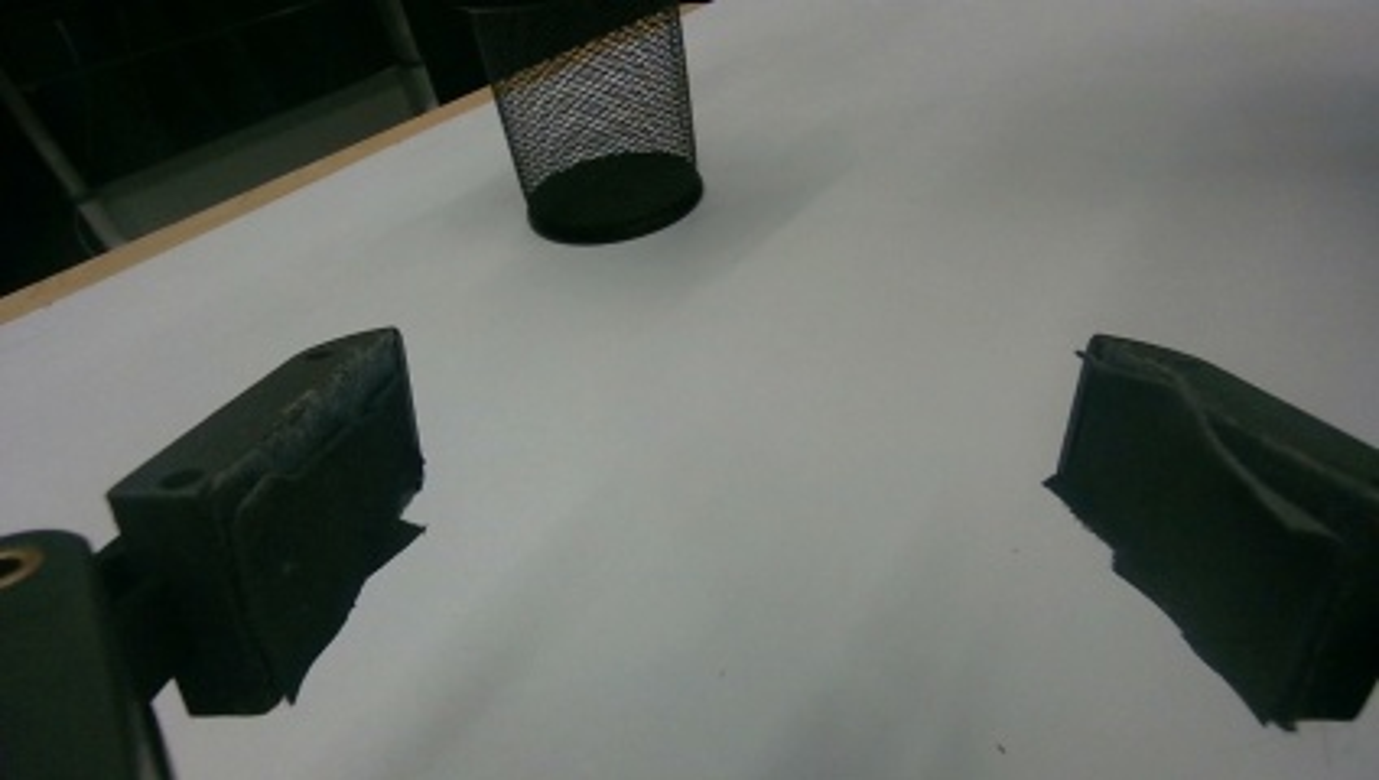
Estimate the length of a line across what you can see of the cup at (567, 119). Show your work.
True size ~ 7.9 cm
Edge pixels: (501, 125), (690, 110)
Size in the image = sqrt((690 - 501)**2 + (125 - 110)**2) = 190 px
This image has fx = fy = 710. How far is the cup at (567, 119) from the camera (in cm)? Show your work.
Depth = focal length * true size / size in the image = 710 * 7.9 / 190 = 29.5 cm
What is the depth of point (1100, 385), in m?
0.080
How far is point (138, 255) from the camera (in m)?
0.409
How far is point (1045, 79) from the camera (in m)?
0.397
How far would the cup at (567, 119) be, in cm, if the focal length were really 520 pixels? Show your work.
Depth = focal length * true size / size in the image = 520 * 7.9 / 190 = 21.6 cm
